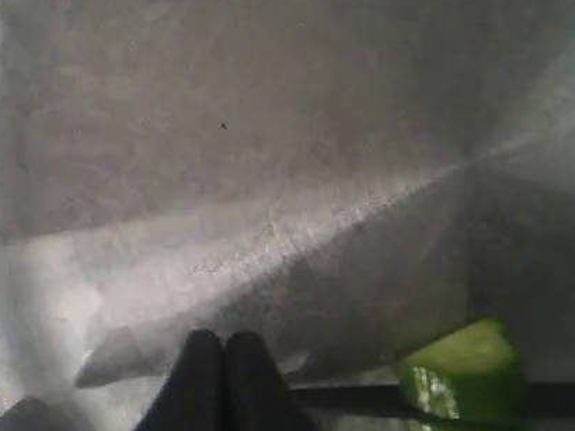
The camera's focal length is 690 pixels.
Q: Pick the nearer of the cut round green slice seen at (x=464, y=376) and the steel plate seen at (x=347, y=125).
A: The cut round green slice
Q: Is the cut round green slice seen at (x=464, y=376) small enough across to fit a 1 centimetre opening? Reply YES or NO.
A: NO
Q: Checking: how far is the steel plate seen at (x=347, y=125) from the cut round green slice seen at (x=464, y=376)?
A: 0.06 metres
